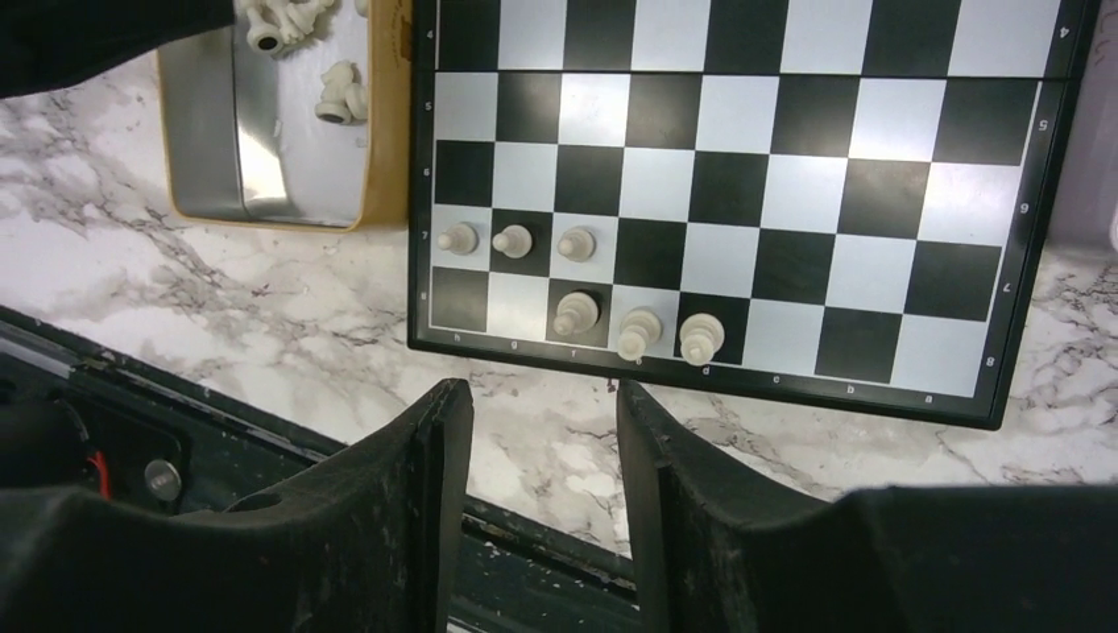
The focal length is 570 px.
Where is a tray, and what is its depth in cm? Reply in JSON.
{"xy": [269, 168], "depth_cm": 32.4}
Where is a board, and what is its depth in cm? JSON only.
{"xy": [794, 150], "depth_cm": 24.1}
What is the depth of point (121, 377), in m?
0.389
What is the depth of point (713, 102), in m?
0.246
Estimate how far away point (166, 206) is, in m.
0.352
